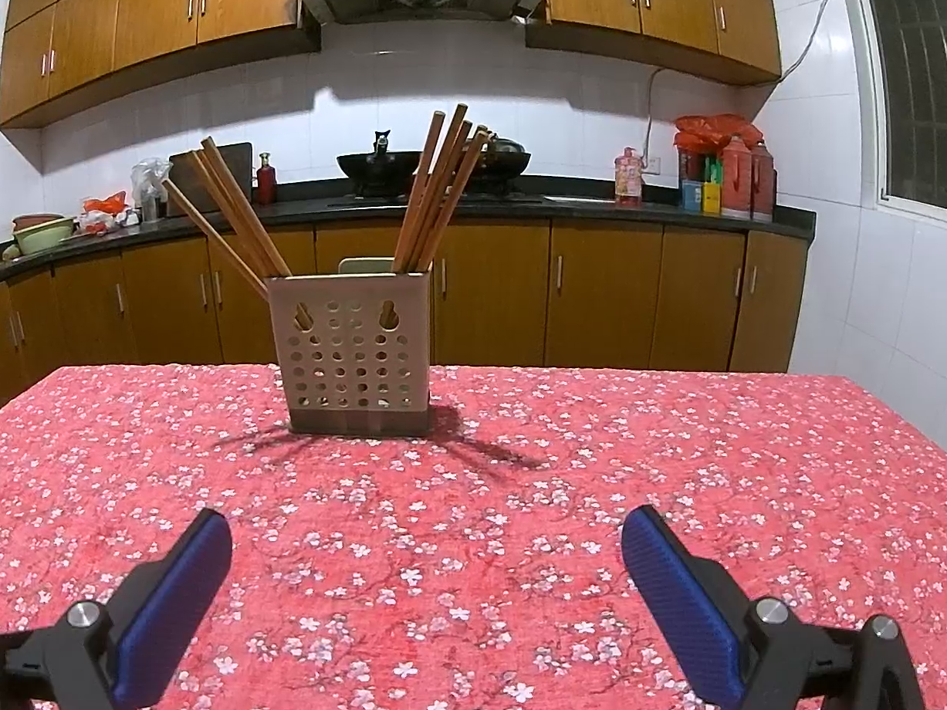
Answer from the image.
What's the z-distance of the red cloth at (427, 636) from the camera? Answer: approx. 22.2 cm
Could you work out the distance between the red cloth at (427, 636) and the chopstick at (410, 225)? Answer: approx. 26.4 cm
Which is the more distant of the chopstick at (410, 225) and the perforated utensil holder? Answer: the perforated utensil holder
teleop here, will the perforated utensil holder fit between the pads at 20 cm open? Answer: yes
